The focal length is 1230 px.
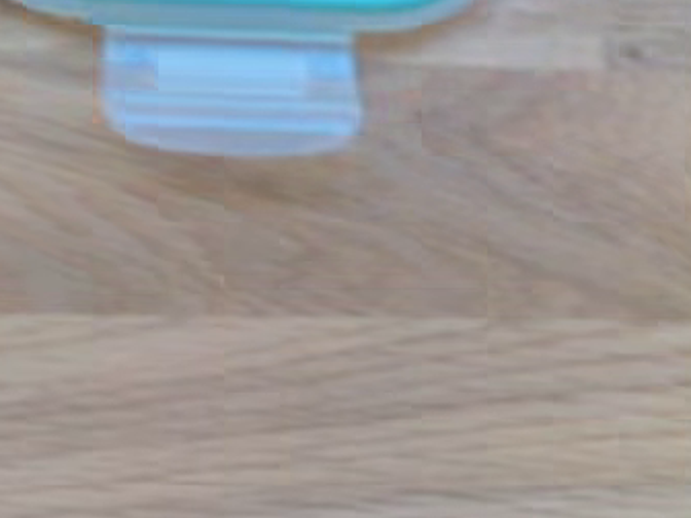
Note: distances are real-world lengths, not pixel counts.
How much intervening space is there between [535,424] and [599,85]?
2.85 inches

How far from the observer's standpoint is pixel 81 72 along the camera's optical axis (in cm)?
24.2

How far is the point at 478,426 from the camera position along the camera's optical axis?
0.26 m

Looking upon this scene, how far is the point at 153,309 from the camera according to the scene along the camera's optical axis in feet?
0.80

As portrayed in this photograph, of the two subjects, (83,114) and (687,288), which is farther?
(687,288)

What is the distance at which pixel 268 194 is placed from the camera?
25.0 cm

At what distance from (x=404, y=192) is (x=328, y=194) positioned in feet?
0.05

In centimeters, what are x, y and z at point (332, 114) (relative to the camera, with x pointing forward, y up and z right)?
(24.3, 2.9, -0.3)

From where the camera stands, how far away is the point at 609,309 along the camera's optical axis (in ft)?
0.87

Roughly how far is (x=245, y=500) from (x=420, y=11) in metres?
0.10

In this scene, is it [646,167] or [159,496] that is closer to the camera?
[159,496]

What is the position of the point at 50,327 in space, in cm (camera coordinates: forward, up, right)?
(24.0, -1.4, -5.8)

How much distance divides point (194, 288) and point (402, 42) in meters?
0.07

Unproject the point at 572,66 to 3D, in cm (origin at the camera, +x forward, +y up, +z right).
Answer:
(26.3, 4.1, 4.8)

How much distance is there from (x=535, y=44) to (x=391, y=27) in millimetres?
32

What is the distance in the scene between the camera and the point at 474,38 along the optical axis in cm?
25.9

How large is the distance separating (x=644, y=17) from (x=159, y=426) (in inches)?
5.23

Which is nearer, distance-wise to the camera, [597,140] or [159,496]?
[159,496]

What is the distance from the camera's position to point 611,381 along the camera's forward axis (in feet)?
0.87

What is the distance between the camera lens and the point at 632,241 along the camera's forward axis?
0.874 ft

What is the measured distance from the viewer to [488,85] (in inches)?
10.23
